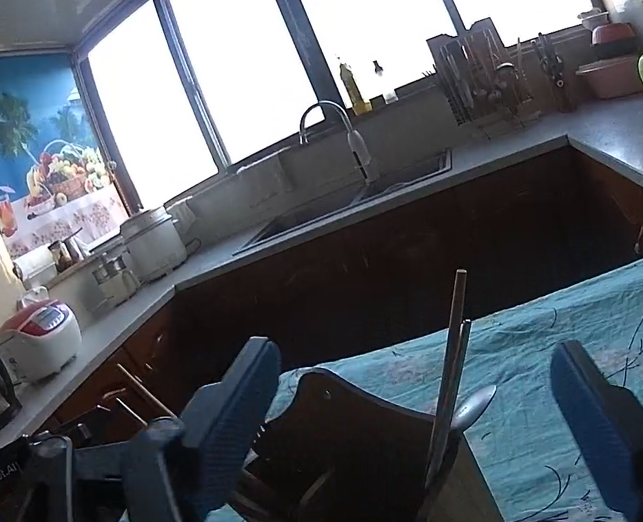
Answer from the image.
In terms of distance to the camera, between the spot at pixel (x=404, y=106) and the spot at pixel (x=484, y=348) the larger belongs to the spot at pixel (x=404, y=106).
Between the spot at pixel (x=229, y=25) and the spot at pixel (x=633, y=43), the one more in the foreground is the spot at pixel (x=633, y=43).
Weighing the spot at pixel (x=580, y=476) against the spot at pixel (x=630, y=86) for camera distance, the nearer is the spot at pixel (x=580, y=476).
